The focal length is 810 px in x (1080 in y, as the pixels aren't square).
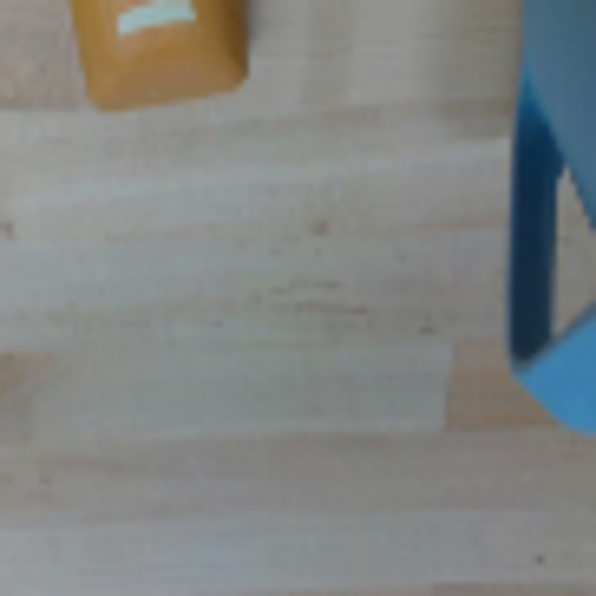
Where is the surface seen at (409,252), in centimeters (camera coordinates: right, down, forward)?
(3.9, -1.2, 28.9)

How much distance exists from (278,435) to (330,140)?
0.100m

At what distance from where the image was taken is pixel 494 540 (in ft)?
1.185

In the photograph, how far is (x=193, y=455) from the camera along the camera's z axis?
324 millimetres

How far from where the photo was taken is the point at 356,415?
12.67 inches

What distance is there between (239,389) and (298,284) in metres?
0.042

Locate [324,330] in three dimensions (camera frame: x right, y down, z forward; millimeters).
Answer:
(10, 9, 301)

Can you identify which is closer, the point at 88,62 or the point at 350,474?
the point at 88,62

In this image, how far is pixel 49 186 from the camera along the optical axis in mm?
266

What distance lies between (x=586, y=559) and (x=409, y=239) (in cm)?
16.1

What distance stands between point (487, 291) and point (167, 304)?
0.116 meters

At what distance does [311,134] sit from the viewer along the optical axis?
0.871ft

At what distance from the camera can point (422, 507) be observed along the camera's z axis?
349mm

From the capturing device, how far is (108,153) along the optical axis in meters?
0.263

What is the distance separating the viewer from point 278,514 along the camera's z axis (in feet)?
1.127

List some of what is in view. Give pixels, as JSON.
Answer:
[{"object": "bread", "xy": [153, 9]}]
